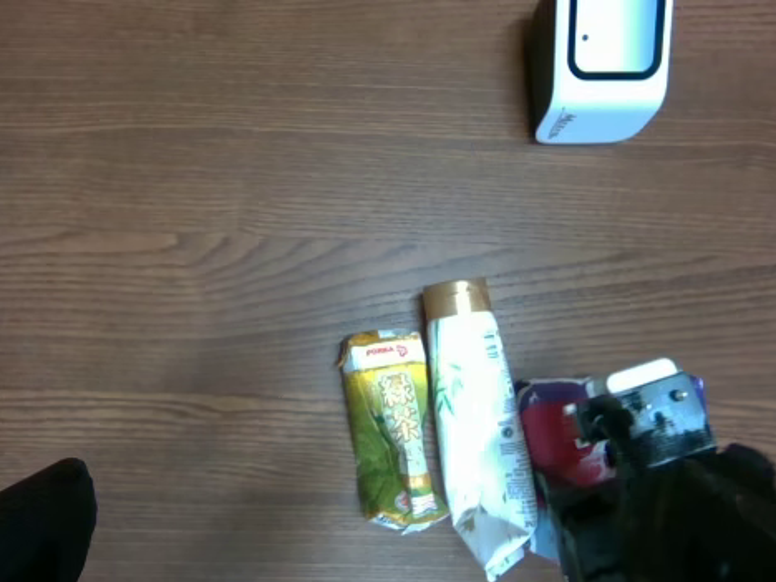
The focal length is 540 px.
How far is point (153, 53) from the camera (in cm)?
44.1
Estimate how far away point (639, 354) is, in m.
0.433
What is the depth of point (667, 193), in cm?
45.6
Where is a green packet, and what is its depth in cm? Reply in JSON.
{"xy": [385, 362], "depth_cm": 37.2}
